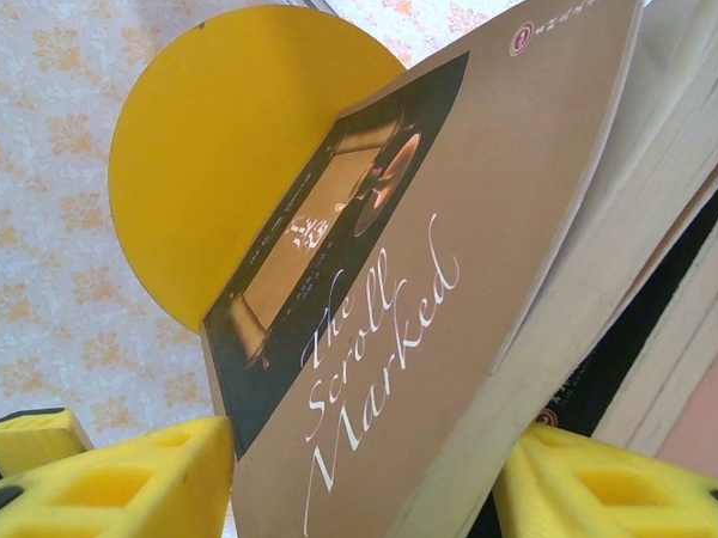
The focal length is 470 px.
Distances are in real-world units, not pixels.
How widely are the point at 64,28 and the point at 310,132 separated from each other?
0.466 meters

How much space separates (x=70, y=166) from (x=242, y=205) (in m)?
0.435

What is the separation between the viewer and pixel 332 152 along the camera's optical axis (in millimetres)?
236

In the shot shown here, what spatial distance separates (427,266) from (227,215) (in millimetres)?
164

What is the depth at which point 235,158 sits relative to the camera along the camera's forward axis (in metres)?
0.250

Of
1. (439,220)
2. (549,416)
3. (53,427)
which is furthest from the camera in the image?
(53,427)

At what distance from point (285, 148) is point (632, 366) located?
21.3cm

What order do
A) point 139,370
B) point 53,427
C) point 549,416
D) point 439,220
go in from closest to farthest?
point 549,416
point 439,220
point 53,427
point 139,370

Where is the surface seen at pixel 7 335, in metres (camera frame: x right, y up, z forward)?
(-0.434, -0.082, 0.577)

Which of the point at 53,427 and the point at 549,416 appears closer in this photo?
the point at 549,416

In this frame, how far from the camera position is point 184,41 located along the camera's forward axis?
8.95 inches

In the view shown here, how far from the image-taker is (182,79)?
0.757ft

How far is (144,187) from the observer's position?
235 mm

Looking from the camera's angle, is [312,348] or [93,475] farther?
[312,348]

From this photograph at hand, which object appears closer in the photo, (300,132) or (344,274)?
(344,274)

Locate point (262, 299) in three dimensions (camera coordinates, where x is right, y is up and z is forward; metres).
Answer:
(-0.042, -0.013, 0.205)

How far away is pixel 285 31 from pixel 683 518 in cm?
25.7

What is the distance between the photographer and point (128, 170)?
23.1 centimetres

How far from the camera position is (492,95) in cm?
13.0

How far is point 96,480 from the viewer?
7.1 cm

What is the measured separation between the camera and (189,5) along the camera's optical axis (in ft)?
1.931

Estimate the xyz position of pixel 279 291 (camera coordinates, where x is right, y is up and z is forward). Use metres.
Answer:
(-0.033, -0.009, 0.196)

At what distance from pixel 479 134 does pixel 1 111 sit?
24.15 inches
